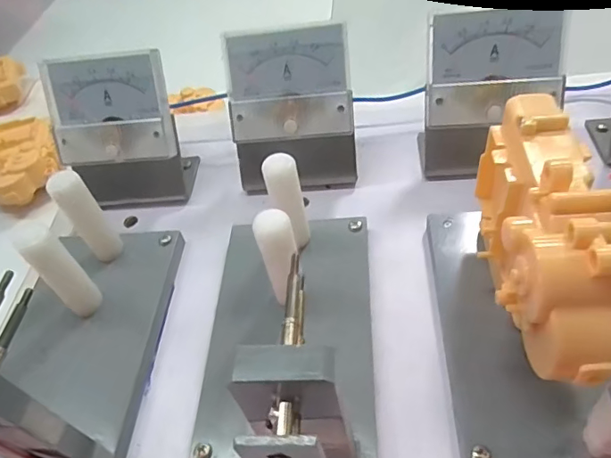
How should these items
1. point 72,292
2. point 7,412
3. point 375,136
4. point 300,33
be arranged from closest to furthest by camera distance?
point 7,412 < point 72,292 < point 300,33 < point 375,136

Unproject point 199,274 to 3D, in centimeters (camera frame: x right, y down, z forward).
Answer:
(-5.5, 2.4, 25.8)

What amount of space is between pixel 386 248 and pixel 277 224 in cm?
7.8

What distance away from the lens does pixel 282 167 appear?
0.690ft

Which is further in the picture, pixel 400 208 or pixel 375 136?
pixel 375 136

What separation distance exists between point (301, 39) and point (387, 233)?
10.6 cm

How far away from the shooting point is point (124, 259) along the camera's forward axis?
0.836ft

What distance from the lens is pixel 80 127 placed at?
268 millimetres

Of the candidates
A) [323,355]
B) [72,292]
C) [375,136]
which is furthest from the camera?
[375,136]

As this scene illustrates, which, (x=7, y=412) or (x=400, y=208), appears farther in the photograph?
(x=400, y=208)

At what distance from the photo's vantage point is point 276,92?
26.0cm

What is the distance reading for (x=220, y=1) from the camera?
632mm

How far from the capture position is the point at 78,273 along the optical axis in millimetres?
222

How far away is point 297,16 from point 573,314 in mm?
526

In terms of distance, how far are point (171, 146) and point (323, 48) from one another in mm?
95

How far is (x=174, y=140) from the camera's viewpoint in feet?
0.883

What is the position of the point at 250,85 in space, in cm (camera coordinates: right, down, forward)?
(-2.9, -7.5, 26.1)

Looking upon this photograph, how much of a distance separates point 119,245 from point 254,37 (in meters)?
0.126

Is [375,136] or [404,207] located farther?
[375,136]

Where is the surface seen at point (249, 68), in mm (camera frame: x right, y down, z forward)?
(-29, -83, 258)

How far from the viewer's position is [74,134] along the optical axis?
0.883 feet

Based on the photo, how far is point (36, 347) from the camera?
22.5cm

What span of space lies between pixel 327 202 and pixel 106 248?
0.381 feet
